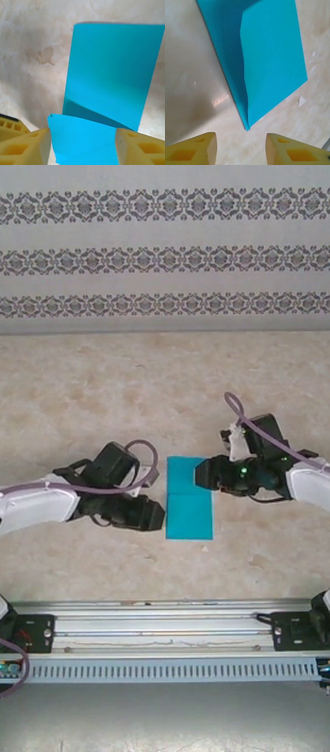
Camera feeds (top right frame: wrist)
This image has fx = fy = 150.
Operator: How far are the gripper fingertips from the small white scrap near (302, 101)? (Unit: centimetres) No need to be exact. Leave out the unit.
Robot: 11
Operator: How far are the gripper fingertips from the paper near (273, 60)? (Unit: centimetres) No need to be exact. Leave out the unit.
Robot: 8
